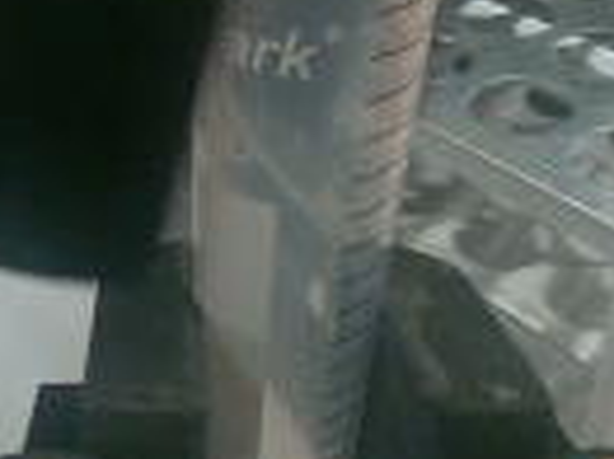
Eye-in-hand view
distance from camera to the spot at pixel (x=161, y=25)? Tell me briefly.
Roughly 2.6 inches from the viewpoint.
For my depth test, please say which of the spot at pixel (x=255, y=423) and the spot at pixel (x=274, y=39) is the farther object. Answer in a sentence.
The spot at pixel (x=255, y=423) is the farther one.
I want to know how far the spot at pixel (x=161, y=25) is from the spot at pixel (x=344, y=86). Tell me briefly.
Best guess: 0.5 inches.
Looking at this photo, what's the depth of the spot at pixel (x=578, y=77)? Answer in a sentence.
It's 7.7 inches away.
